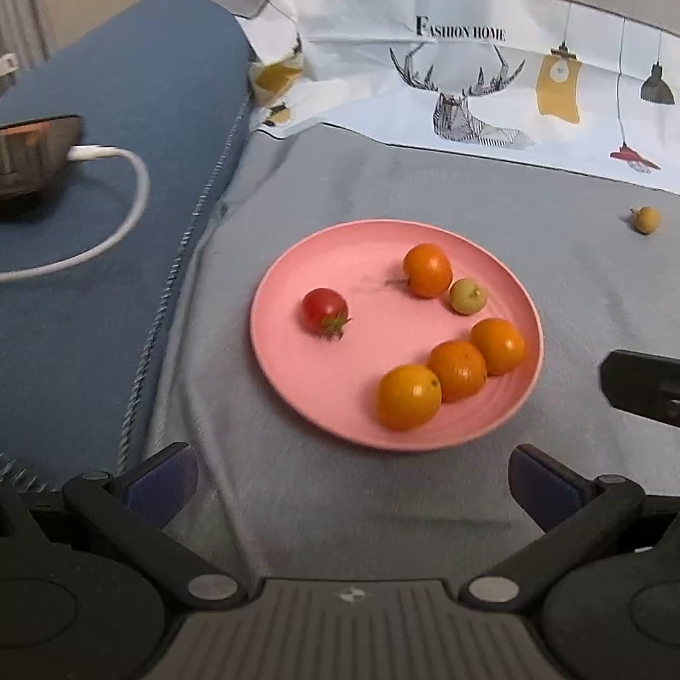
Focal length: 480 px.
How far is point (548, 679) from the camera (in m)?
0.04
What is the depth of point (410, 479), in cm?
27.4
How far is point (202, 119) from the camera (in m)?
0.37
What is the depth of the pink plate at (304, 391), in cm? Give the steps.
Physical span ≈ 19.8 cm
Opposite edges: (249, 316), (542, 355)
Span in the image = sqrt((542 - 249)^2 + (355 - 316)^2) = 296 px
Depth = focal length * physical span / span in the image = 480 * 19.8 / 296 = 32.1 cm
